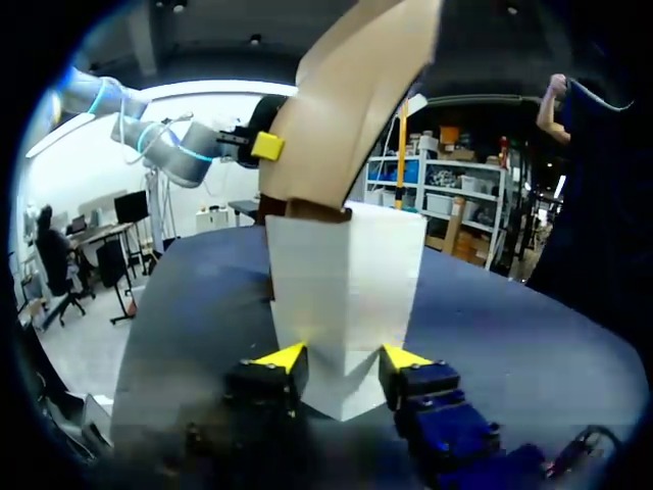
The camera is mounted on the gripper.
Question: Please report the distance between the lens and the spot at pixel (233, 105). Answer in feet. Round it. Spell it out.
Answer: seven feet

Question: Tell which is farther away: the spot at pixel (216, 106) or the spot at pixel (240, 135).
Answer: the spot at pixel (216, 106)

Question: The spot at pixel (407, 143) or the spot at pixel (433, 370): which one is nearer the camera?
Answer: the spot at pixel (433, 370)

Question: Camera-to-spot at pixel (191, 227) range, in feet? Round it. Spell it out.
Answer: eight feet

